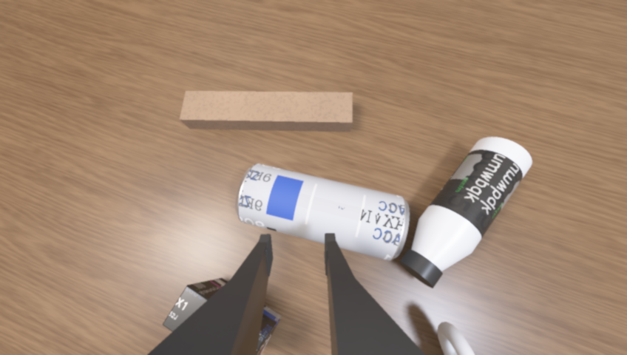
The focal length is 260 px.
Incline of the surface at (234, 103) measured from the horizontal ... 0 degrees
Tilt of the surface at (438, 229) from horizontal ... 36 degrees
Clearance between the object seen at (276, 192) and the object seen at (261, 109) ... 0.048 m
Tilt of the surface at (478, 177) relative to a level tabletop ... 25 degrees
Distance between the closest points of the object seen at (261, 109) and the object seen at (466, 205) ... 0.100 m
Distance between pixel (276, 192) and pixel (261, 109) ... 0.102 m
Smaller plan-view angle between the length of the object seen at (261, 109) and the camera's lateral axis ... 3 degrees
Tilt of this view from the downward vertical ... 17 degrees
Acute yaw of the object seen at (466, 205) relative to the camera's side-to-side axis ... 49 degrees
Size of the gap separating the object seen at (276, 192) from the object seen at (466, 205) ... 0.005 m
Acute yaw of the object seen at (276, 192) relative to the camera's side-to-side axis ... 14 degrees
